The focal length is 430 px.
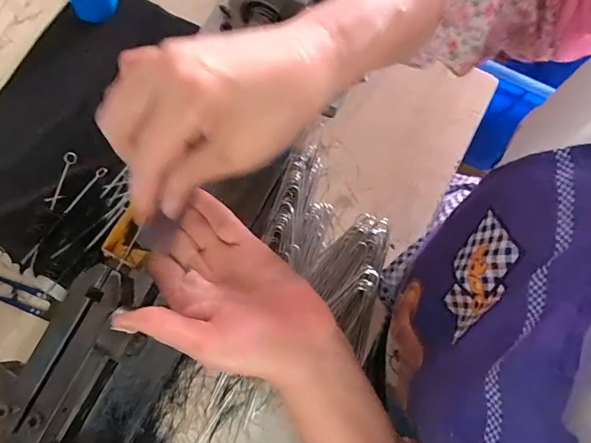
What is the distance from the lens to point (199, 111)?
19.5cm

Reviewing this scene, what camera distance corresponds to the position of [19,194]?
1.378ft

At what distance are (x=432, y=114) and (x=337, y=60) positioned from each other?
0.278m

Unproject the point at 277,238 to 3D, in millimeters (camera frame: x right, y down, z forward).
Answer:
(-19, 18, 429)

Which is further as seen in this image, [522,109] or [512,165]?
[522,109]

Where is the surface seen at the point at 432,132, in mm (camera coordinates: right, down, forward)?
(141, -92, 475)

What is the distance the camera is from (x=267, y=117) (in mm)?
212

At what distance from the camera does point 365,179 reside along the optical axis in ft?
1.532

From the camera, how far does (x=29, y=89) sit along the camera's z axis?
0.467 meters

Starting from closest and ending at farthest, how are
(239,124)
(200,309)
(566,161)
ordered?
(239,124) < (566,161) < (200,309)

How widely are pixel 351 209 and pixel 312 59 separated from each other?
0.257m

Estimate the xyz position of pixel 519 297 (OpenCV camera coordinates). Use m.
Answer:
(0.112, 0.039, 0.228)

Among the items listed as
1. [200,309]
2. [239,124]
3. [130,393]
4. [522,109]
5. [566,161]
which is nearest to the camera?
[239,124]

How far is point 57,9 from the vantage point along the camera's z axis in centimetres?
47.5

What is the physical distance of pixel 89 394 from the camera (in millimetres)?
351

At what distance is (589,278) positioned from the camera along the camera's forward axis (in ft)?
0.639

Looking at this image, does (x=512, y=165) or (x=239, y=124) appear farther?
(x=512, y=165)

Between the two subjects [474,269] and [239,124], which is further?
[474,269]

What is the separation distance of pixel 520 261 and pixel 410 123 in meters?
0.258

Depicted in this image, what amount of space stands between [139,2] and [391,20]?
0.375 meters

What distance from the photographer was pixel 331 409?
0.264 meters

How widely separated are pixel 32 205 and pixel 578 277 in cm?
44.5

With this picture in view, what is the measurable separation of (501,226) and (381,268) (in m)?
0.185
